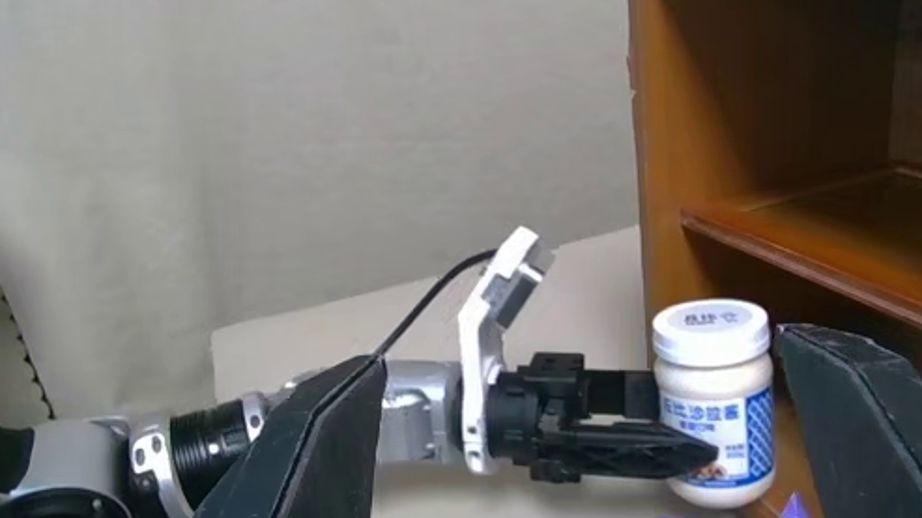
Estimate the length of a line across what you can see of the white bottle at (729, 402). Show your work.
True size ≈ 4.4 cm
Endpoints: (661, 407), (771, 400)
Size in the image = √((771 − 661)² + (407 − 400)²) = 110 px
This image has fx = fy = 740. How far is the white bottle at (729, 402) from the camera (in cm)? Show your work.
Distance from the camera = focal length × true size ÷ size in the image = 740 × 4.4 ÷ 110 = 29.6 cm
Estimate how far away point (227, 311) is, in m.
0.764
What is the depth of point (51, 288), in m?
0.687
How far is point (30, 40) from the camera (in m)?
0.603
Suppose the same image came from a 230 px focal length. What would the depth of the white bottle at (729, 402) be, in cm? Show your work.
Distance from the camera = focal length × true size ÷ size in the image = 230 × 4.4 ÷ 110 = 9.2 cm
